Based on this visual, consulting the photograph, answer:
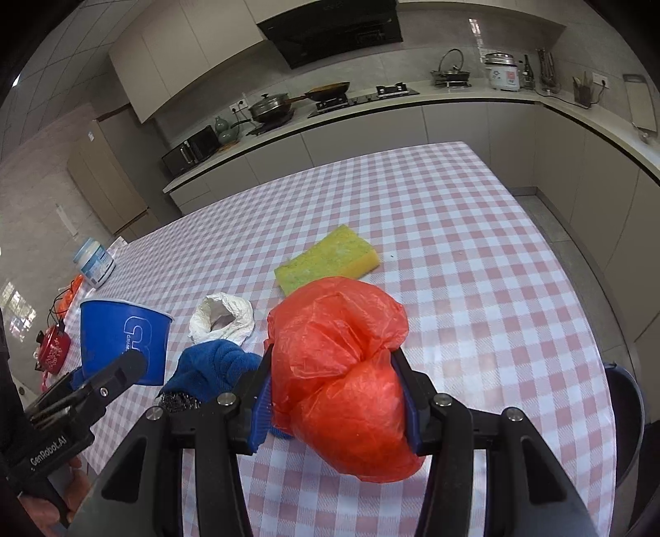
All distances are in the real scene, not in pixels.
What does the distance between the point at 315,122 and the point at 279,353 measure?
162.9 cm

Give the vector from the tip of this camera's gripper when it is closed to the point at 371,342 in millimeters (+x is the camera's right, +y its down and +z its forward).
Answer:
(15, -13, -27)

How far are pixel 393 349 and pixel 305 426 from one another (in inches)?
1.90

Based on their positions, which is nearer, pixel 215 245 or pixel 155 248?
pixel 215 245

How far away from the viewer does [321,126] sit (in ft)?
4.441

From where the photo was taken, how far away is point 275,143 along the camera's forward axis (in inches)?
57.88

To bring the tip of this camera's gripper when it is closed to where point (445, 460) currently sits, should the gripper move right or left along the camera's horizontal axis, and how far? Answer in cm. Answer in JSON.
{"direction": "right", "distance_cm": 2.8}

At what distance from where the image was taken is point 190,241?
493 millimetres

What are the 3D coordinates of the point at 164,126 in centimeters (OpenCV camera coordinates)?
(-174.6, -164.5, 180.8)

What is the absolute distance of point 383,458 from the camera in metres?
0.075

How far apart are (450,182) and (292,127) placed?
4.677 ft

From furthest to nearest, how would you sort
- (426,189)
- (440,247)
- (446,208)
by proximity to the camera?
(426,189) > (446,208) > (440,247)

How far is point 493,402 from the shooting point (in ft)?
0.463

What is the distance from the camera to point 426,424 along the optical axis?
6.7 cm

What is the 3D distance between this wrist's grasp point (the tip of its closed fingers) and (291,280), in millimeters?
143

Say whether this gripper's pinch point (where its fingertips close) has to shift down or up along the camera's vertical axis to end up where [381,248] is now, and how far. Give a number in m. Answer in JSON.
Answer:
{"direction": "up", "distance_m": 0.078}

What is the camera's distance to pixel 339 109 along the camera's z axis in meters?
1.284

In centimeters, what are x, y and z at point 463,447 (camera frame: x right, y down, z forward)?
(3.5, 4.4, 5.2)

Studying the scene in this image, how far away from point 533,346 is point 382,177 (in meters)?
0.343

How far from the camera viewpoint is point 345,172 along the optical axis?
0.453m

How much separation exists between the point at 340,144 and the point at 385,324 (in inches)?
63.49

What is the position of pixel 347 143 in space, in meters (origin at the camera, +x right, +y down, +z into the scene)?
(0.093, -0.898, 1.424)

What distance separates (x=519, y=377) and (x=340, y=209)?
31.4 centimetres

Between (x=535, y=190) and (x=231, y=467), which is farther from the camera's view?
(x=535, y=190)

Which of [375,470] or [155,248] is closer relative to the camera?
[375,470]

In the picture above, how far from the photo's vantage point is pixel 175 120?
1.769 m

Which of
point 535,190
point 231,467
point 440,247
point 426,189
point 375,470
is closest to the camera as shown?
point 231,467
